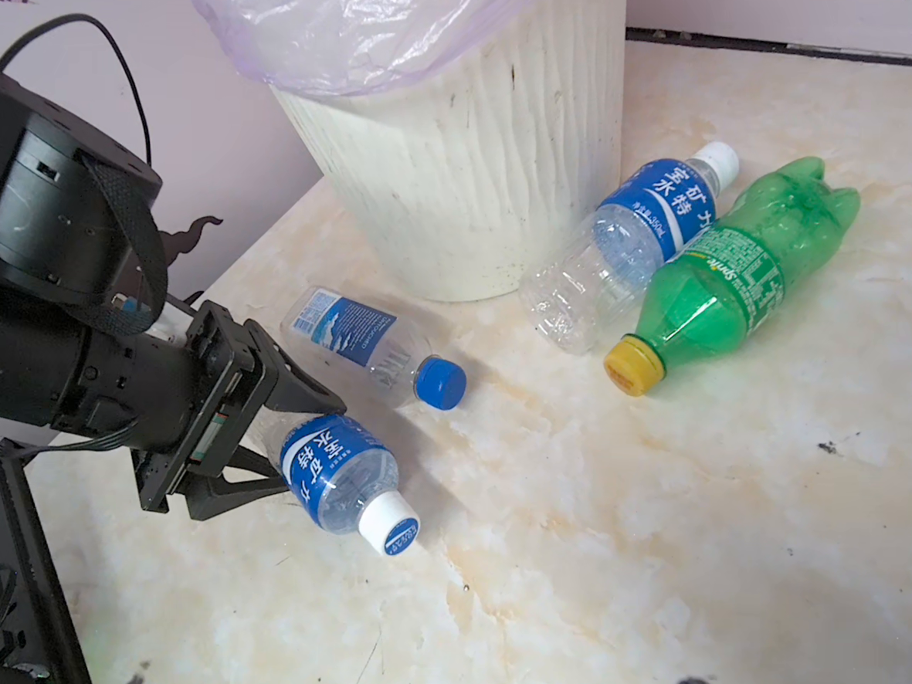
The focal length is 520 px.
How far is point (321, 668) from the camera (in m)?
0.32
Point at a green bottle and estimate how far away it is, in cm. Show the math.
Position in the image: (709, 299)
Opposite edges: (692, 242), (764, 317)
Size in the image = √((764 - 692)² + (317 - 242)²) = 104 px
Real size ≈ 5.5 cm
Distance from the camera = focal length × real size / size in the image = 520 × 5.5 / 104 = 27.5 cm
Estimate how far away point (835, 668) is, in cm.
23.1
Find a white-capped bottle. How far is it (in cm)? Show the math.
Position in the image: (657, 212)
Opposite edges: (540, 332), (729, 146)
Size in the image = √((729 - 540)² + (332 - 146)²) = 265 px
Real size ≈ 16.8 cm
Distance from the camera = focal length × real size / size in the image = 520 × 16.8 / 265 = 33.0 cm
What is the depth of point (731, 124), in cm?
41.1
